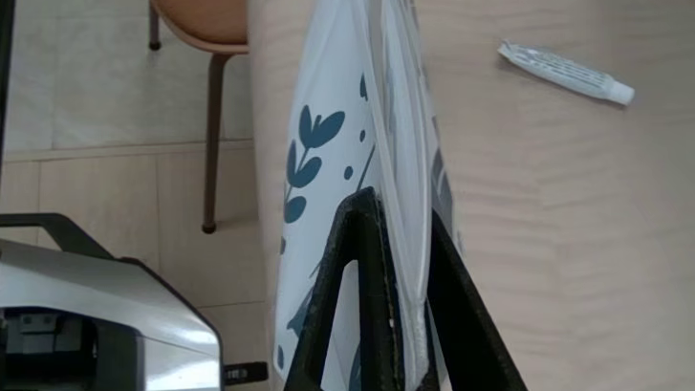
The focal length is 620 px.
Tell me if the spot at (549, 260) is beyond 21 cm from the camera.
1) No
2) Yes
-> 2)
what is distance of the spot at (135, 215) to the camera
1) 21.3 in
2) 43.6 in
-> 2)
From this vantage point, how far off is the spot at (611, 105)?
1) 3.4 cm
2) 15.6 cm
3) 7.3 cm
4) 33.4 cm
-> 4)
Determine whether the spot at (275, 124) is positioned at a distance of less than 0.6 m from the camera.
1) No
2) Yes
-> 2)
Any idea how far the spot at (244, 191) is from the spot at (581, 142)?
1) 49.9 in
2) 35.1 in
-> 2)
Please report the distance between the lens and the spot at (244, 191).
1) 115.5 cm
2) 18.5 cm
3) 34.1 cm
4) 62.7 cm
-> 1)
